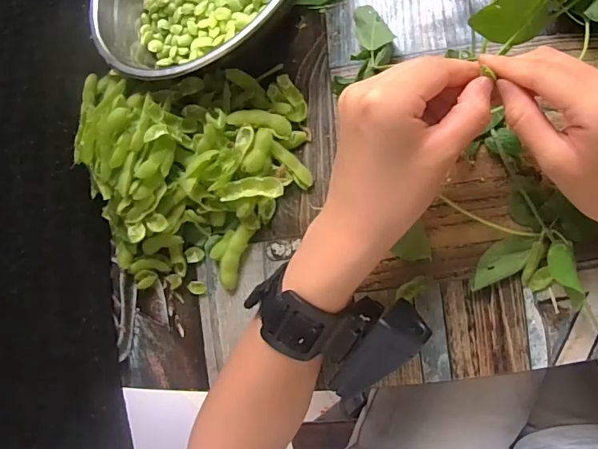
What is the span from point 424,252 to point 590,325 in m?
0.121

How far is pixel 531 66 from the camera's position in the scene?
0.217 m

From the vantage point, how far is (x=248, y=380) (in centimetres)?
28.8

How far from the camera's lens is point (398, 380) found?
1.032 ft

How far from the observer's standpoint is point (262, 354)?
0.285 m

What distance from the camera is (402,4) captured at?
0.338 meters

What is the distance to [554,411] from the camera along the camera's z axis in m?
0.397

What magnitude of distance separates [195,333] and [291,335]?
13.1cm

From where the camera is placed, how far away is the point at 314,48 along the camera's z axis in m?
0.356

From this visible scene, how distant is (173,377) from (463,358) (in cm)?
22.1

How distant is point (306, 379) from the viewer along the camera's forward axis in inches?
11.77

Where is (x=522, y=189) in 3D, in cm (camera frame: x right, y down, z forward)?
(14.0, -2.2, 28.9)

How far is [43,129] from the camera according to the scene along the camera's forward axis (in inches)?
13.21

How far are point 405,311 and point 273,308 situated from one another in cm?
7.5

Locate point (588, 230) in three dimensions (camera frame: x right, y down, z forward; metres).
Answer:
(0.180, 0.006, 0.272)

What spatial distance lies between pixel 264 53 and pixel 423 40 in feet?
0.394

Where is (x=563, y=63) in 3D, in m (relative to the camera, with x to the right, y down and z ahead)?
(0.129, -0.080, 0.210)
